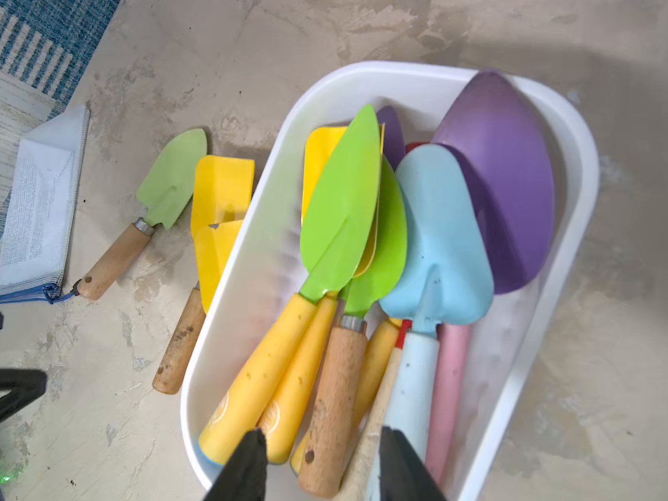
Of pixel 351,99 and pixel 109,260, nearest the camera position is pixel 351,99.
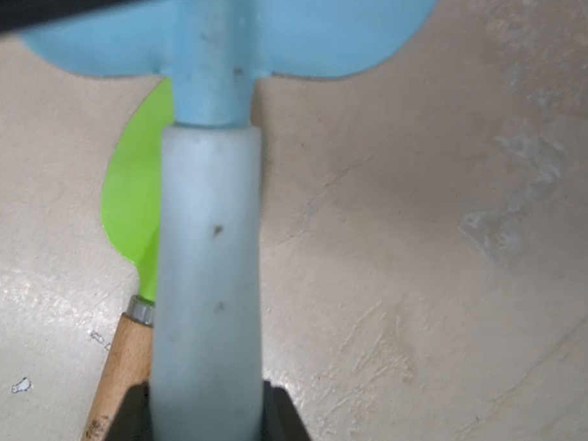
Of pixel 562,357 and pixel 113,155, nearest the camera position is pixel 113,155.
